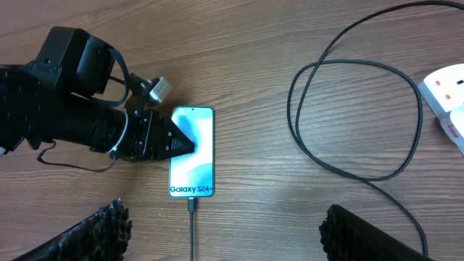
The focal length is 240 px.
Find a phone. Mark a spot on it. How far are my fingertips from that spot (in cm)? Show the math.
Where the fingertips would meet: pixel (229, 216), depth ~ 9.5 cm
Phone: pixel (191, 166), depth ~ 41.7 cm
Ahead = object depth - fingertip depth = 41.7 - 9.5 = 32.2 cm
Right of the fingertips ~ -6.9 cm
Down from the fingertips ~ 3.0 cm
Total distance = sqrt(ahead**2 + right**2 + down**2) = sqrt(32.2**2 + (-6.9)**2 + 3.0**2) = 33.1 cm
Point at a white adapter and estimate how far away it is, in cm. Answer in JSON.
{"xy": [442, 85], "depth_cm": 32.0}
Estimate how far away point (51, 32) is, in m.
0.26
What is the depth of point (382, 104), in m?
0.36
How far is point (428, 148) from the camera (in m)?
0.34
